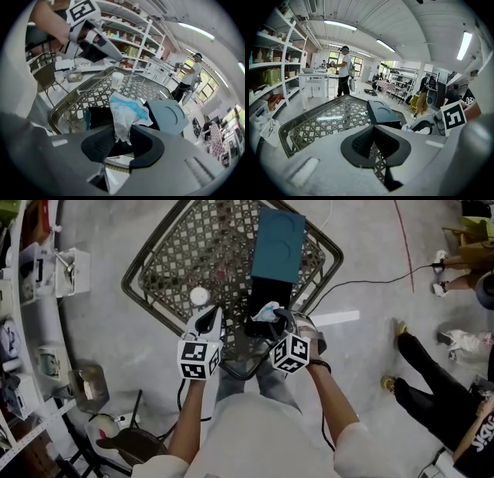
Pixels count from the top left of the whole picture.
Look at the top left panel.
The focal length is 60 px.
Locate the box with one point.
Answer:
[99,116]

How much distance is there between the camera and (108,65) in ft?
4.77

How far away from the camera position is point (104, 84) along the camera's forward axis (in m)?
0.33

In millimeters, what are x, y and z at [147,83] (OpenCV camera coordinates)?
(209, -117, 477)

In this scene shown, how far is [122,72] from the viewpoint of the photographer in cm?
48.4

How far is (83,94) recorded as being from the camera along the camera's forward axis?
0.808ft

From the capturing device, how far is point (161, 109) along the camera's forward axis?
0.19 meters

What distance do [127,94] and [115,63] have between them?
1.44 m

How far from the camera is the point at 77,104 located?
20.8 cm

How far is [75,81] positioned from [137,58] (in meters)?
2.00

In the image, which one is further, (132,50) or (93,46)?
(132,50)

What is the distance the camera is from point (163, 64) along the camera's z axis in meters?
1.22

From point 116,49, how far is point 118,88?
0.694ft

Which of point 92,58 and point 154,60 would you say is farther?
point 154,60

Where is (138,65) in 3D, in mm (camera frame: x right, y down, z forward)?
(783, -1588, 2657)

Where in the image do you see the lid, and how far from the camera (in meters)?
(168,114), 0.186 meters

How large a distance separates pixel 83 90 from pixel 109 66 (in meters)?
1.47

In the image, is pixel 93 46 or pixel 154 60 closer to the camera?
pixel 93 46

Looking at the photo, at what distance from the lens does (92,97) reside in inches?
9.84
